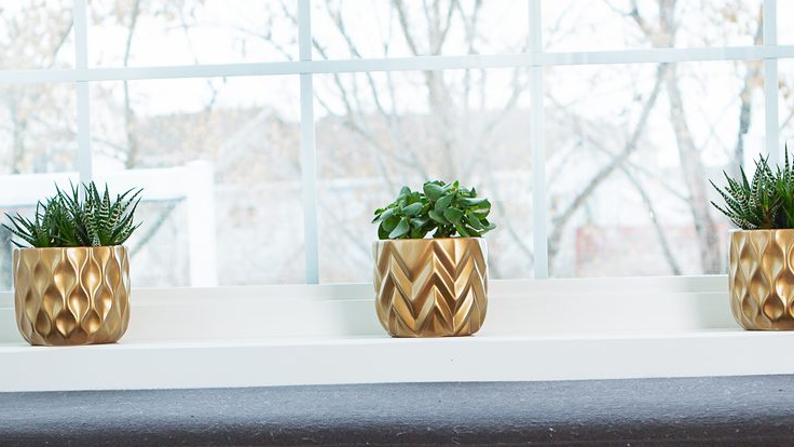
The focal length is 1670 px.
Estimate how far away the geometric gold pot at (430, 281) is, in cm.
222.3
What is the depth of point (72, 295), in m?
2.271
